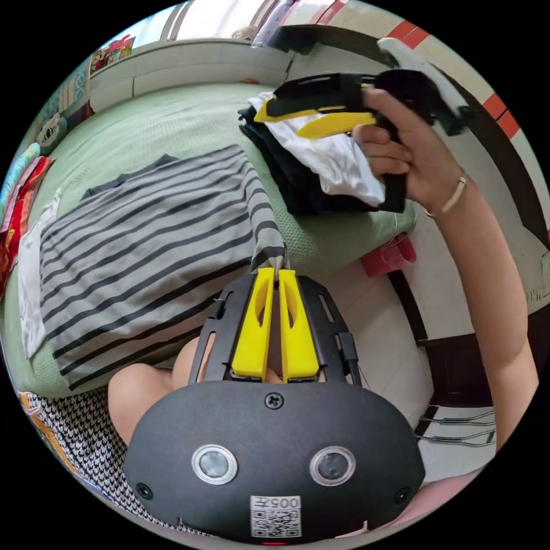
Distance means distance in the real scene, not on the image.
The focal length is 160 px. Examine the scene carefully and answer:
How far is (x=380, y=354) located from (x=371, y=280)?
580 millimetres

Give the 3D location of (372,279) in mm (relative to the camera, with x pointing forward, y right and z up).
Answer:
(1136, 745, 4)

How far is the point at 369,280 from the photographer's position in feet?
3.678

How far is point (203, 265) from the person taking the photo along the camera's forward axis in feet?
0.808

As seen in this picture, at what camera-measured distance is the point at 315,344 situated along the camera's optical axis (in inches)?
2.92

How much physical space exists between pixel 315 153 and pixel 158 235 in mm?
313

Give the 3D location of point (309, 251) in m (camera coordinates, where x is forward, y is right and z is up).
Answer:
(0.353, 0.071, 0.064)

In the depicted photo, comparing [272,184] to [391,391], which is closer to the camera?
[272,184]

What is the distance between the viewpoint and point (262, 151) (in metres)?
0.364

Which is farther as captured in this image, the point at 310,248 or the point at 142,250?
the point at 310,248

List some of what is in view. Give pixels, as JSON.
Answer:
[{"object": "green bed", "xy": [189, 120]}]

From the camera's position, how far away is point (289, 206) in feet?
1.103

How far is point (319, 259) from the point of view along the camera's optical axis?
0.375 m

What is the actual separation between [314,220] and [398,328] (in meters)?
1.345

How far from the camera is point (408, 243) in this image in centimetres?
89.6

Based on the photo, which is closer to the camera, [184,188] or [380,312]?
[184,188]

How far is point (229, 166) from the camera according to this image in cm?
31.4

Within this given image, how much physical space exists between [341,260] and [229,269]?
1.012 ft
